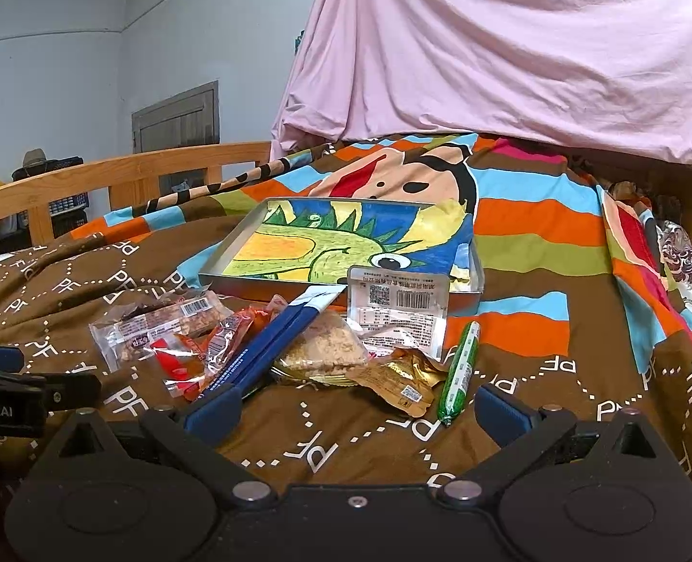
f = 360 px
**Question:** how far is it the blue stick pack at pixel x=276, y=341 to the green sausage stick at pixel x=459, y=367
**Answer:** ~5.6in

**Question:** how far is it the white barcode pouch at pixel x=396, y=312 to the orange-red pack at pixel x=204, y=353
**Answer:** ~7.1in

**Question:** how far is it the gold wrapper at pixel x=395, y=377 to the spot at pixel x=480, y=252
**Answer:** ~12.4in

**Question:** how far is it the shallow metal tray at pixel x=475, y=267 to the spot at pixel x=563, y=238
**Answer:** ~6.9in

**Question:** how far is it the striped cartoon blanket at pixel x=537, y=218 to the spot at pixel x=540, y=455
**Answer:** ~20.9in

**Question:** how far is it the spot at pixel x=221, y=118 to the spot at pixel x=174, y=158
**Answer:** ~37.6in

